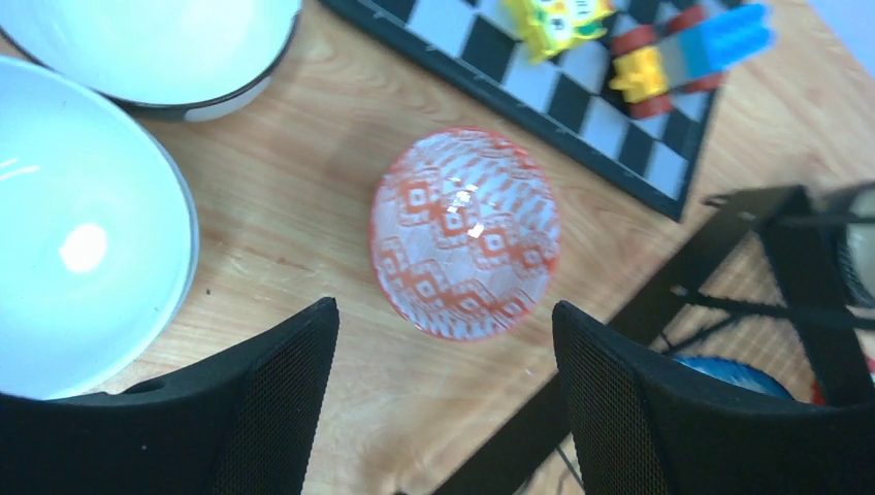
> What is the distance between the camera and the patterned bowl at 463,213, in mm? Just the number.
293
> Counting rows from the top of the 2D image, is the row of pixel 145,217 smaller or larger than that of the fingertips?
smaller
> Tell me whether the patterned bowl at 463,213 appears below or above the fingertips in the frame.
above
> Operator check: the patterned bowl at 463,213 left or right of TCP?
right
